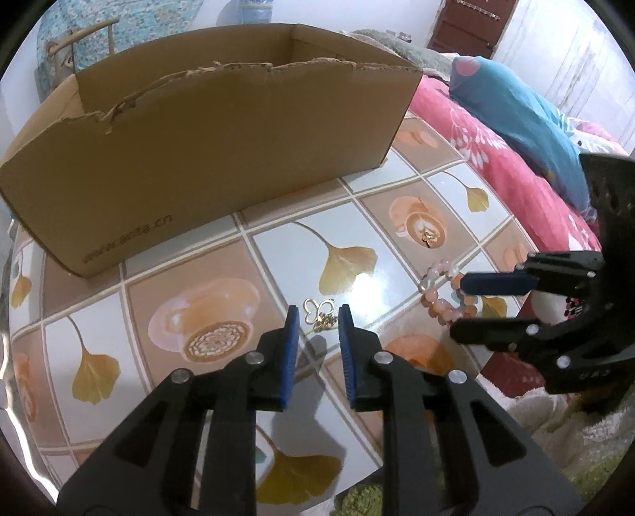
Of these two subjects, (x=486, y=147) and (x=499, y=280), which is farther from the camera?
(x=486, y=147)

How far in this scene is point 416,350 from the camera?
0.471 feet

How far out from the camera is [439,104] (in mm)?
355

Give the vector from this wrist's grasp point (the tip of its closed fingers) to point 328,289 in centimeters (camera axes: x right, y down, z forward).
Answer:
(0.6, -1.1, 2.6)

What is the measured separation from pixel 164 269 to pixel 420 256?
192 millimetres

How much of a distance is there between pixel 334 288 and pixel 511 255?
0.21m

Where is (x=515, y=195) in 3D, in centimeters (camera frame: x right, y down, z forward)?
(30.2, -8.7, 27.6)

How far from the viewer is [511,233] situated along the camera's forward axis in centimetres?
22.6

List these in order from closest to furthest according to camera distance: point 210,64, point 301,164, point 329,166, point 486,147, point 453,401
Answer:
1. point 453,401
2. point 301,164
3. point 329,166
4. point 210,64
5. point 486,147

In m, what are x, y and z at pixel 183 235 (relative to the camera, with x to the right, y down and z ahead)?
(-0.098, -0.012, 0.156)

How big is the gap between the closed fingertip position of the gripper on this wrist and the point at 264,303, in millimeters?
36

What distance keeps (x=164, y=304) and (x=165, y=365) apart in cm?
3.9

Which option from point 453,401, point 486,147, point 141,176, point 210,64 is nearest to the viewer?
point 453,401

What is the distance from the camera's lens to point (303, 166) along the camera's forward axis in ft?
0.58

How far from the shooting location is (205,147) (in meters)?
0.11

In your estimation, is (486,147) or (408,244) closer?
(408,244)

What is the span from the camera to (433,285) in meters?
0.17

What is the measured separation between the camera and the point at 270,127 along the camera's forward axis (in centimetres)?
12.8

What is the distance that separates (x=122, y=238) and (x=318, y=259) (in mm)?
137

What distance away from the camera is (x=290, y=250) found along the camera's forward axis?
0.17 meters

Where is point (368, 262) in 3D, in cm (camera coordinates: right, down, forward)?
(3.6, 0.7, 17.4)

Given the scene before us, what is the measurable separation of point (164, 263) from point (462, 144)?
43.4 cm

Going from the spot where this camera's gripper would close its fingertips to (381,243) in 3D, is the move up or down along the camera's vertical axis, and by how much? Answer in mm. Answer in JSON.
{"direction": "up", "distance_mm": 41}

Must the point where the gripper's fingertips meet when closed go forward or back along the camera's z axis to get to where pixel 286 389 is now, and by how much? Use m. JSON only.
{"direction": "back", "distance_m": 0.061}

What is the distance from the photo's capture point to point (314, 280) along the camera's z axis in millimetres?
159

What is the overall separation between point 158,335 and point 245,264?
0.243 feet

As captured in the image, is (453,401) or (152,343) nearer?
(453,401)
